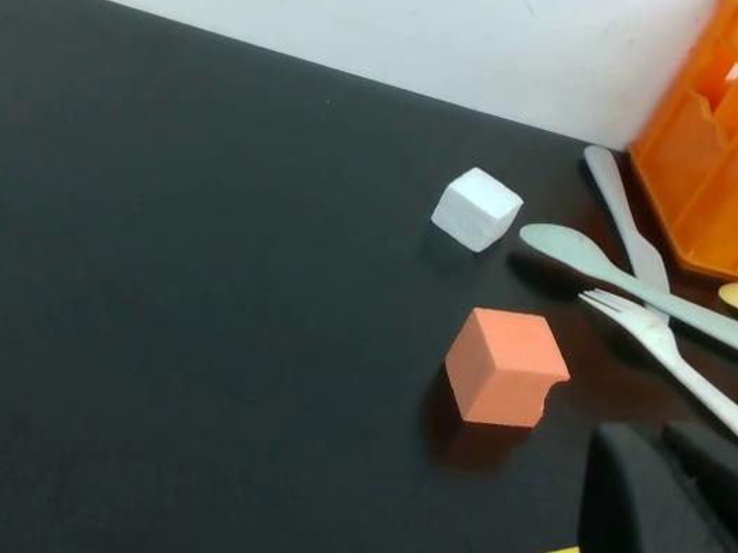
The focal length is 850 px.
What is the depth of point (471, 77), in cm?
61.5
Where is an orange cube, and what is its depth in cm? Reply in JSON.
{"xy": [502, 361], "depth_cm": 36.1}
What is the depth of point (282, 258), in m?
0.431
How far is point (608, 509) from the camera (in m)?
0.102
